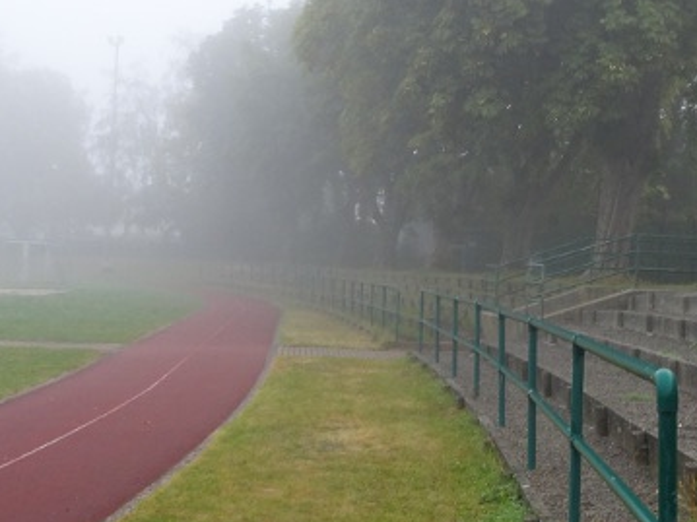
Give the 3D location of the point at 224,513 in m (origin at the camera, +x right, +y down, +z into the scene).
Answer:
(-0.72, 1.50, 7.23)

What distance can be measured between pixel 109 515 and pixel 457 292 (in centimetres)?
1785

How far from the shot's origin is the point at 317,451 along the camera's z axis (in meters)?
9.50

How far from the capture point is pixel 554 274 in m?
20.2

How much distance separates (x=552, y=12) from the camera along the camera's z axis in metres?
21.7

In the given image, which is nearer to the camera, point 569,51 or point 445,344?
point 445,344

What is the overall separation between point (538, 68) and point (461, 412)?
1209cm

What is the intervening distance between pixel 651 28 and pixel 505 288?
210 inches

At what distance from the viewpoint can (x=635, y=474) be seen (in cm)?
652

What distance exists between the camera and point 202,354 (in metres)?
20.1

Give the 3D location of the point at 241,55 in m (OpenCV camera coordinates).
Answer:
(-4.31, -8.56, 50.90)

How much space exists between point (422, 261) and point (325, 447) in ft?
112

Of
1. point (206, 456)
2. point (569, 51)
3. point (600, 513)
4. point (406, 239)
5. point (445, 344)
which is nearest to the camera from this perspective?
point (600, 513)

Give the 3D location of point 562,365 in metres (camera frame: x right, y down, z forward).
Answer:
(2.01, 0.99, 11.04)

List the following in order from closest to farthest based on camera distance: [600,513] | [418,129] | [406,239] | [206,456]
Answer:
[600,513] → [206,456] → [418,129] → [406,239]

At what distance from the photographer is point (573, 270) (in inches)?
818

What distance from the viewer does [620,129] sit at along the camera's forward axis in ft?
75.7

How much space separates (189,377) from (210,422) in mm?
4448

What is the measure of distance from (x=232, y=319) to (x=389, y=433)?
2069cm

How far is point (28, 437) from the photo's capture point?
11.0m

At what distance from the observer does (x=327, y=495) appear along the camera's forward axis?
25.3 ft

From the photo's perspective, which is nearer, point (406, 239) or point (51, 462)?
point (51, 462)

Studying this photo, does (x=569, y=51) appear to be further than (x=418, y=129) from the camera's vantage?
No
